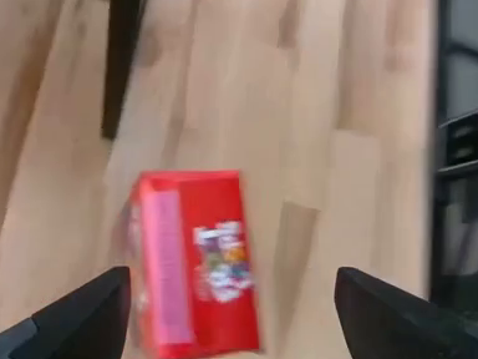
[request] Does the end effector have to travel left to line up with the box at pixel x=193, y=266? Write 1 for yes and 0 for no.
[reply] 1
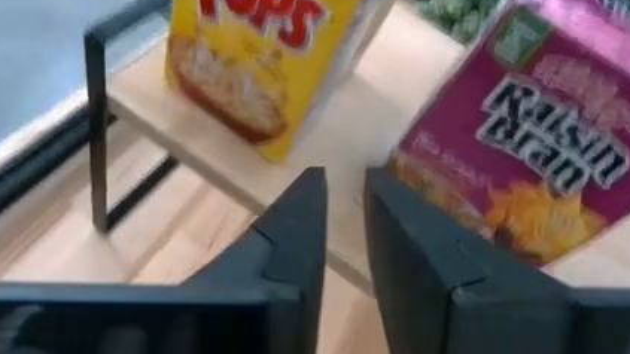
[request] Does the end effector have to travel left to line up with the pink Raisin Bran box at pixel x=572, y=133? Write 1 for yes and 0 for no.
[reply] 0
